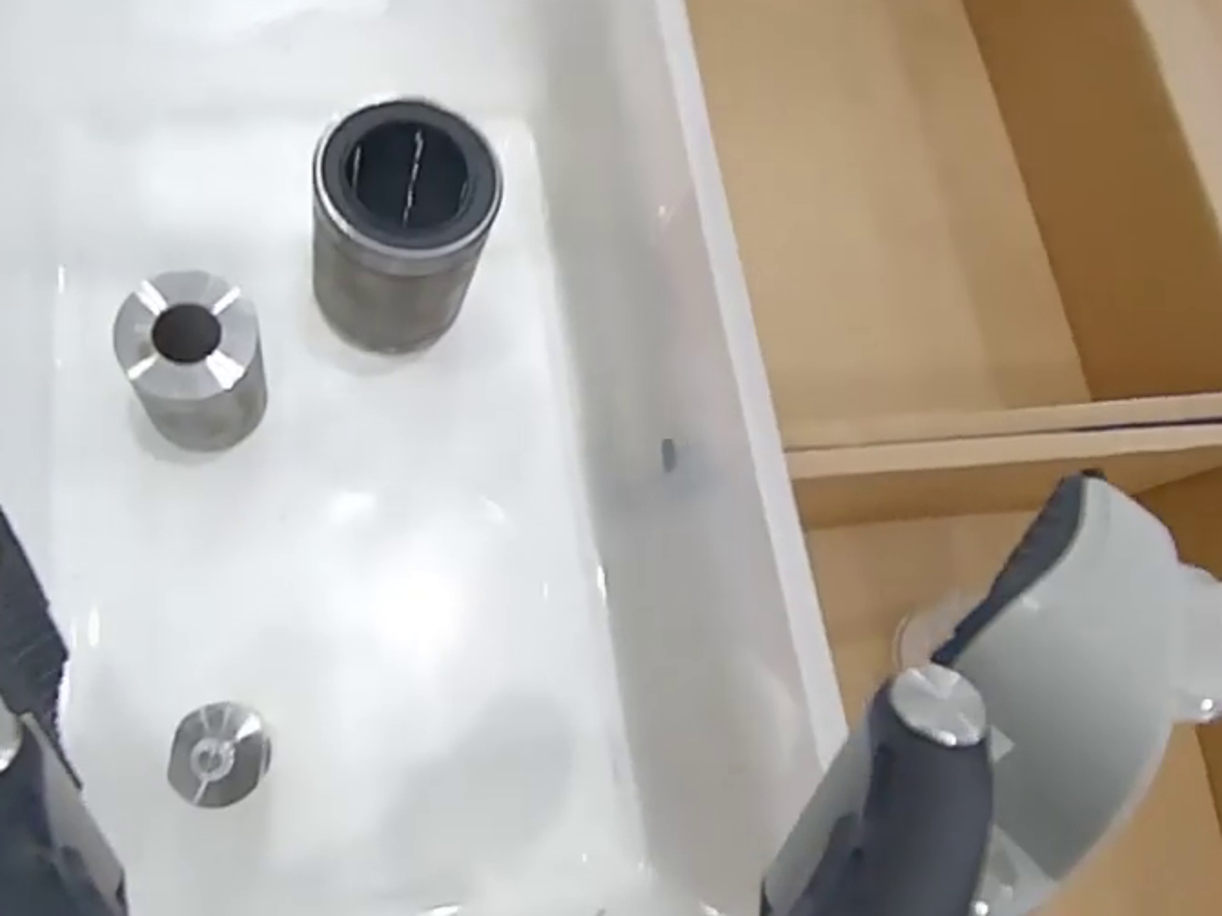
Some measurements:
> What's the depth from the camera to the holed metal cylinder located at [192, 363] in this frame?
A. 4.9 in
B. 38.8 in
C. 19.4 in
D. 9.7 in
D.
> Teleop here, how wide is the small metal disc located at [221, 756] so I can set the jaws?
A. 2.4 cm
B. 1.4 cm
A.
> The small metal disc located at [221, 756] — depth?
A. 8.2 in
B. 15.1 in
A.
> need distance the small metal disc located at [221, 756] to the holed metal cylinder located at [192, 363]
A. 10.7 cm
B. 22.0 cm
A.
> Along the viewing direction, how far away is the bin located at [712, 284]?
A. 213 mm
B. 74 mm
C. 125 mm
A.
